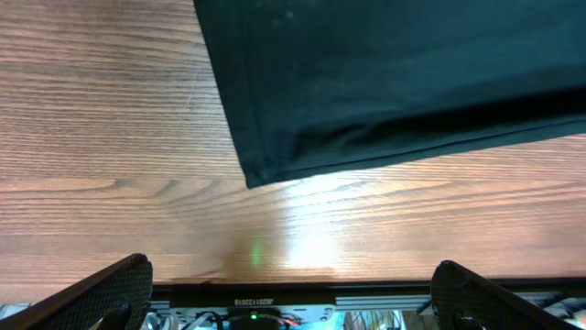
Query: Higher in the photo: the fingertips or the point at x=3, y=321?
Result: the fingertips
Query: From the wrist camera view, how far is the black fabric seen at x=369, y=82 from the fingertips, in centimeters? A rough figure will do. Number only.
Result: 11
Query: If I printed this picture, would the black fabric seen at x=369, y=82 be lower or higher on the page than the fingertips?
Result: higher
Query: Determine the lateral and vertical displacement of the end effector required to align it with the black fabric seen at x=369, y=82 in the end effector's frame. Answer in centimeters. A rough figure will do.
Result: right by 4, then up by 4
